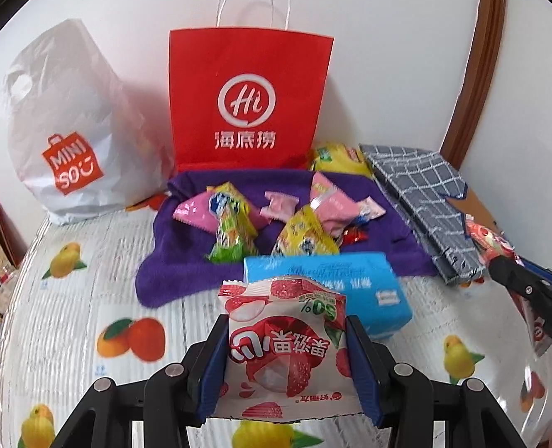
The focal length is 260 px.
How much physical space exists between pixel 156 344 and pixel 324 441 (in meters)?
0.18

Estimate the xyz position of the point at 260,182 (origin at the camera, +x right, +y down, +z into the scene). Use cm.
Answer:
(-2.6, -6.9, 42.3)

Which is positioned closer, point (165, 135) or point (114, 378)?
point (114, 378)

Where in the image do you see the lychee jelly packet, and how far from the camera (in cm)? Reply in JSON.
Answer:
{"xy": [286, 353], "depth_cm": 8.9}

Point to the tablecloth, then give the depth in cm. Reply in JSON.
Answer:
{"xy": [76, 312], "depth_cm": 22.2}

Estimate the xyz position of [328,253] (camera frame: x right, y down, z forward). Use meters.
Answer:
(0.058, 0.032, 0.275)

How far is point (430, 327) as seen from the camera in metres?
0.26

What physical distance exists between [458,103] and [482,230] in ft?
2.04

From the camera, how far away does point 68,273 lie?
259 millimetres

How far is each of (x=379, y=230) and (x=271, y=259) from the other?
0.21 meters

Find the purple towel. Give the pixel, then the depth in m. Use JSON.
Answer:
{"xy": [176, 266], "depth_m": 0.248}

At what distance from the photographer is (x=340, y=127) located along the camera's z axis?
0.53 m

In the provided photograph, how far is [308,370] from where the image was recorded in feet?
0.28

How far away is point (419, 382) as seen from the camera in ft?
0.19

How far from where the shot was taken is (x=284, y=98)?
1.149ft

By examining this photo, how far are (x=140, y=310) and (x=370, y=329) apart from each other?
238mm

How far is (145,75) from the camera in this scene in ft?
1.20

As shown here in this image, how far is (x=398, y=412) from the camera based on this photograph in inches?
2.07

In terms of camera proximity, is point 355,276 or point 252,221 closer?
point 355,276

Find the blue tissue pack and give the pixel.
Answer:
[336,291]

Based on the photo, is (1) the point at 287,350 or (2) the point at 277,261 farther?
(2) the point at 277,261
